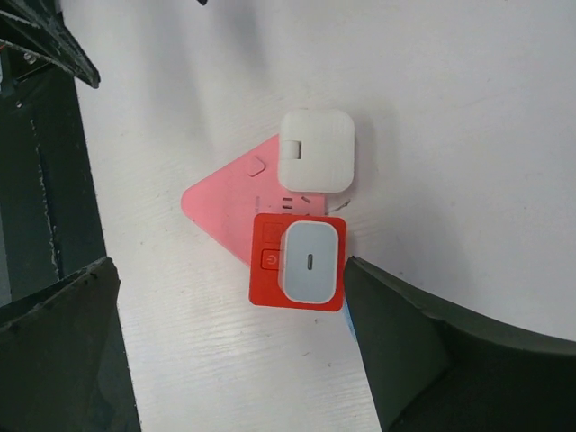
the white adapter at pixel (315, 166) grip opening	2 inches.
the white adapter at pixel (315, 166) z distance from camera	11 inches.
